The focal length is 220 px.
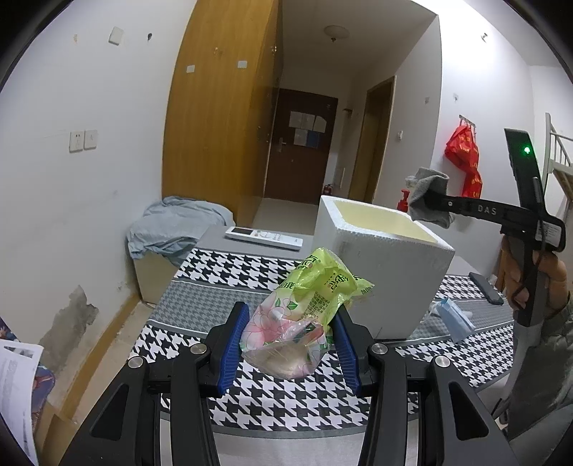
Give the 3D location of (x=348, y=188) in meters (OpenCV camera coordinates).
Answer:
(0.847, -0.849, 2.915)

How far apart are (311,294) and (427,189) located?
20.0cm

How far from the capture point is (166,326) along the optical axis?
0.858 feet

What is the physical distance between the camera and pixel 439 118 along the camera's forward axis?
1067mm

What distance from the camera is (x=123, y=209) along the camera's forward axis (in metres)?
0.953

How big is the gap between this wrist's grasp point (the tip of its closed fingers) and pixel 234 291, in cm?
25.0

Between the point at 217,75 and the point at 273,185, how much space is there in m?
2.862

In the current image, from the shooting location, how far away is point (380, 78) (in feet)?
6.236

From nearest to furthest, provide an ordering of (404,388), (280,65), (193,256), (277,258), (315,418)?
(404,388), (315,418), (193,256), (277,258), (280,65)

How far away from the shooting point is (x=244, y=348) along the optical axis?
9.1cm

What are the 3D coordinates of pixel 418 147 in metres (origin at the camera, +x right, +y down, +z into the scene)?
(1.014, -0.787, 1.361)

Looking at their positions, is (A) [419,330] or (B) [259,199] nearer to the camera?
(A) [419,330]

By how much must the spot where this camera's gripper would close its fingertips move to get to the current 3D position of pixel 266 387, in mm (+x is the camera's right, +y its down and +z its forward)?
(-24, 121, 82)

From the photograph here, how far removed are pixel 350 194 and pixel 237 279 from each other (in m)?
2.806

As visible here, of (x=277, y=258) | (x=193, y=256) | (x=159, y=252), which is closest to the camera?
(x=193, y=256)

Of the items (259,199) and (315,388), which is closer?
(315,388)

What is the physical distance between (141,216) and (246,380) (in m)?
1.338

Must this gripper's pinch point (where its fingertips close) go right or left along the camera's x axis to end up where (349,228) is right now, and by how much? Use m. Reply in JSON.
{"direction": "right", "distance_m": 0.067}

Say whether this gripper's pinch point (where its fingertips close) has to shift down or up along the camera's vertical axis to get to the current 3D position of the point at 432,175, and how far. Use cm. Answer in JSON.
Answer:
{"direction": "up", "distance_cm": 12.5}

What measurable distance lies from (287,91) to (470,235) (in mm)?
3511

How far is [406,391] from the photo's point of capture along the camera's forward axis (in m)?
0.051

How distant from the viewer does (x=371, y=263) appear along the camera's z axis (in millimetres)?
239

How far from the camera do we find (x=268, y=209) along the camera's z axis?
3.360m

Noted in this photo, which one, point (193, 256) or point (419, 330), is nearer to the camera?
point (419, 330)

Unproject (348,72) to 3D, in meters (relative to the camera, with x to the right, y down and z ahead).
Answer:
(1.065, -3.103, 2.831)

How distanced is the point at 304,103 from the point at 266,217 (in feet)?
7.141

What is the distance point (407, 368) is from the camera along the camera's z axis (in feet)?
0.210
